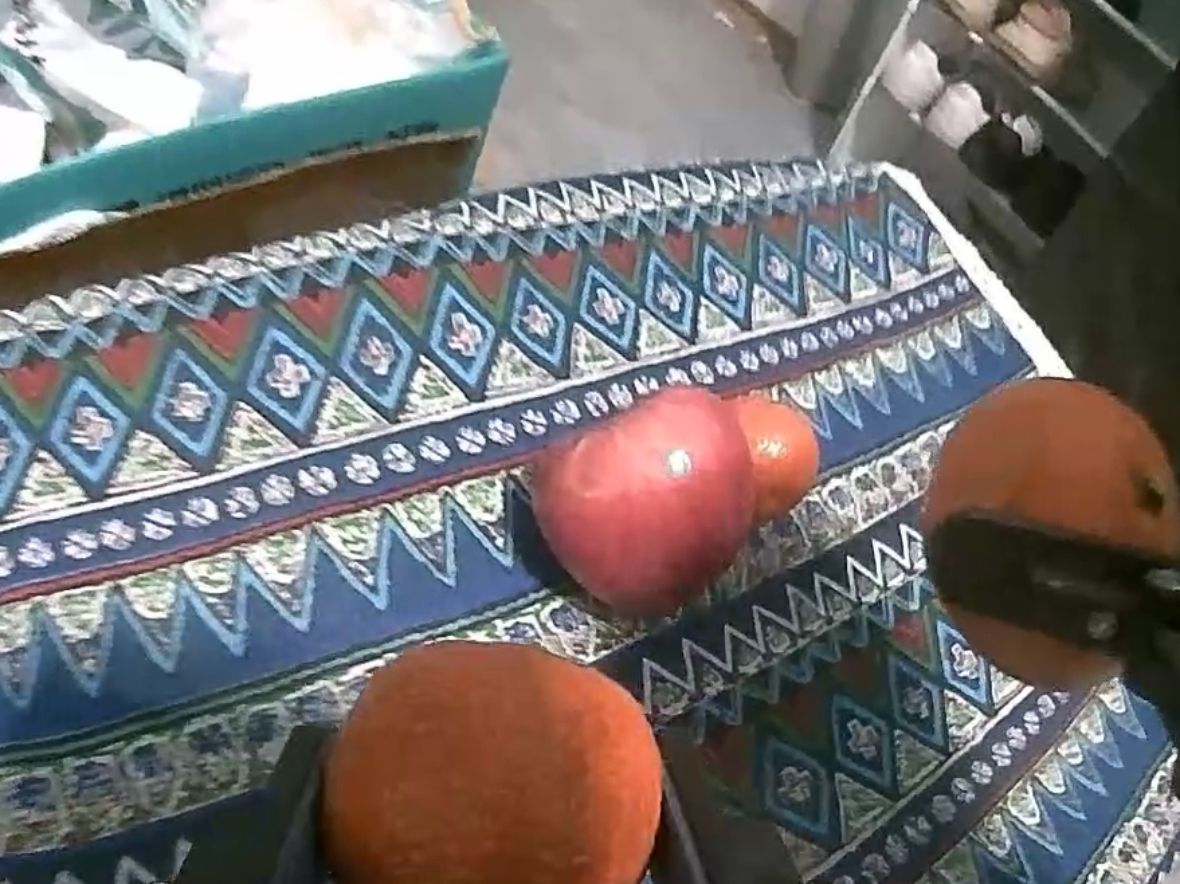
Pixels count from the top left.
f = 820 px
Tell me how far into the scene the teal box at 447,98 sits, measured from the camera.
46.2 cm

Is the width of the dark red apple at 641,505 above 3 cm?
yes

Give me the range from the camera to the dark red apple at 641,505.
23.6 cm

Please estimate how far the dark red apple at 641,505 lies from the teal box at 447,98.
35.3 cm

